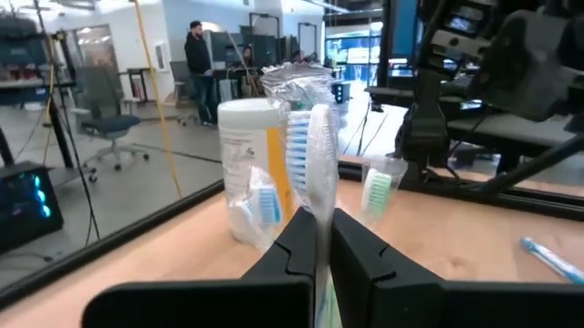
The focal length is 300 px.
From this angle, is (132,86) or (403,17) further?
(132,86)

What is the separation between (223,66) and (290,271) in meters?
4.740

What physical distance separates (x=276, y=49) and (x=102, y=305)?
219.32 inches

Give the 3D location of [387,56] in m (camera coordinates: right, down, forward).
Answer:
(0.345, -0.409, 1.093)

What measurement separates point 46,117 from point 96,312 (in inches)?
127.50

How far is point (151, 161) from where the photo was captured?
3.391 meters

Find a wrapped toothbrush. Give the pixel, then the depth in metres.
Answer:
(308,156), 0.098 metres

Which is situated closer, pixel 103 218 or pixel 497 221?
pixel 497 221

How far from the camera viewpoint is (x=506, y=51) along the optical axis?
18.7 cm

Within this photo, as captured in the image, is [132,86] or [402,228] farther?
[132,86]

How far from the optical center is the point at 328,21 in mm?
4976

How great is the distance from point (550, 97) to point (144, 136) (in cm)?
491.0

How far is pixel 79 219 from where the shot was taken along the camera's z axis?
2176 mm

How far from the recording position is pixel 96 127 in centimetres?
297.5

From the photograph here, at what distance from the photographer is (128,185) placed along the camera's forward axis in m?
2.773

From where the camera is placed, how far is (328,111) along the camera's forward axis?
0.338 ft

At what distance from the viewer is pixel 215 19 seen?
5297mm

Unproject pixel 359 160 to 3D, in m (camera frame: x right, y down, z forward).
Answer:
(0.171, -0.016, 0.783)
